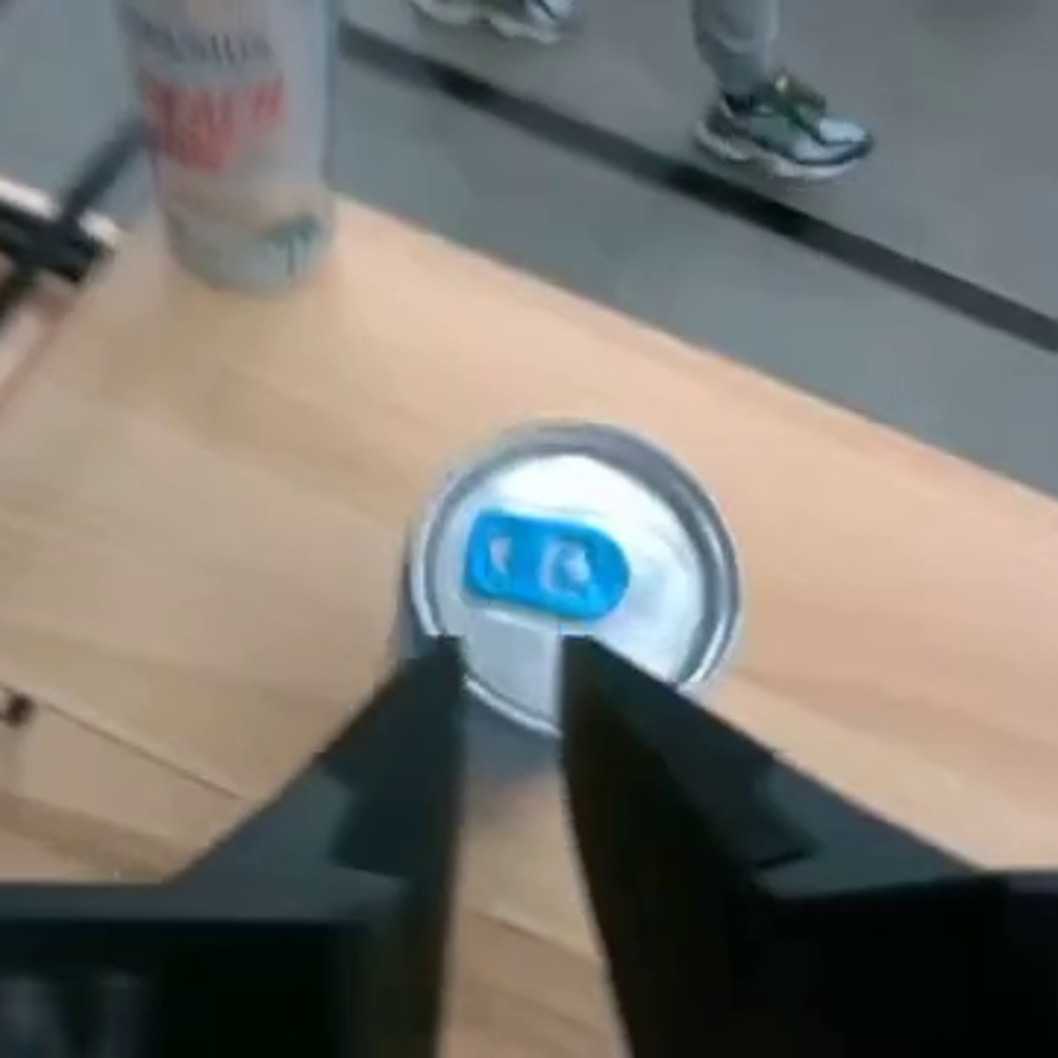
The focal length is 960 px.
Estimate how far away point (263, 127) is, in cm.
25.3
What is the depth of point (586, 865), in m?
0.093
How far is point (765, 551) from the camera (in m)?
0.300
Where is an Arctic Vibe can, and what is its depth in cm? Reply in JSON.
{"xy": [230, 57], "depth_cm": 23.0}
